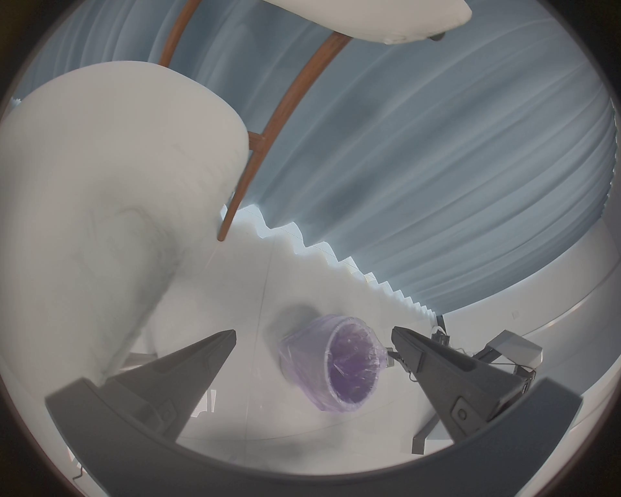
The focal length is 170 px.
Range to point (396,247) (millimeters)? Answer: 816
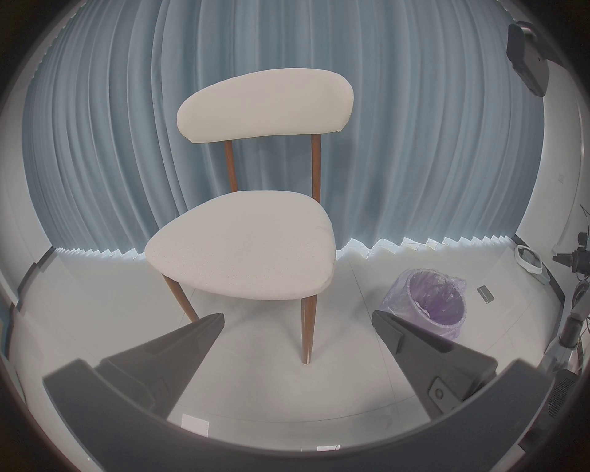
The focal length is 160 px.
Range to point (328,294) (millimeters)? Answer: 682
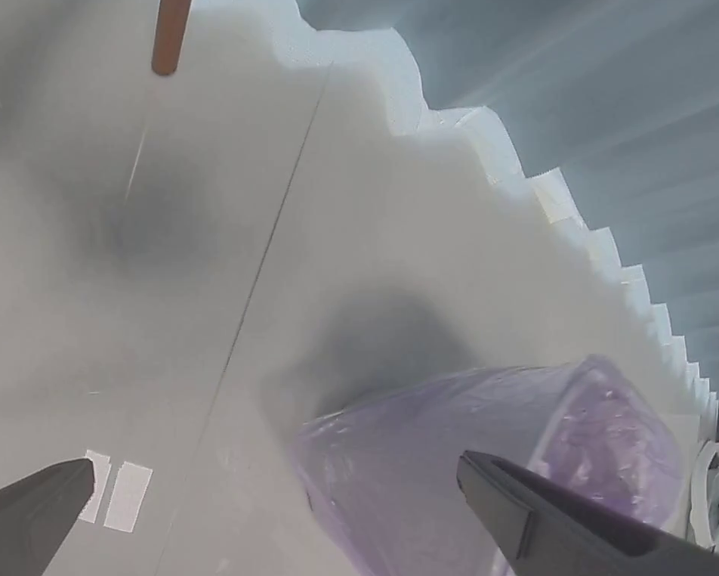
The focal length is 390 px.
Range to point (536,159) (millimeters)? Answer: 612
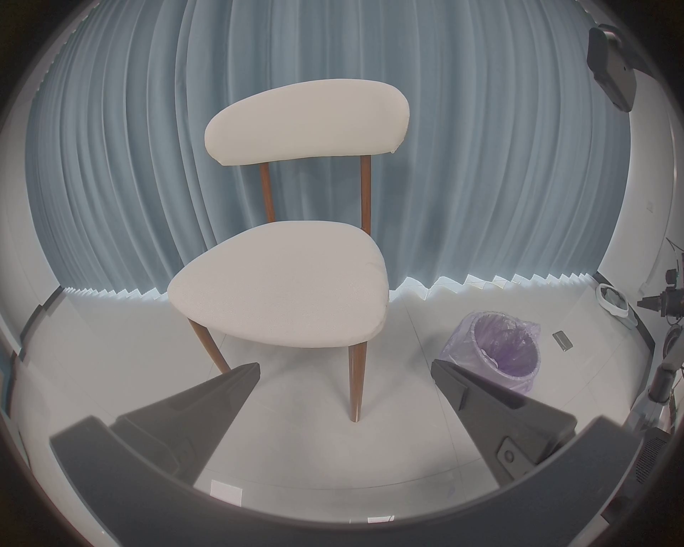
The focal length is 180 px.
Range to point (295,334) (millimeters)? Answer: 210
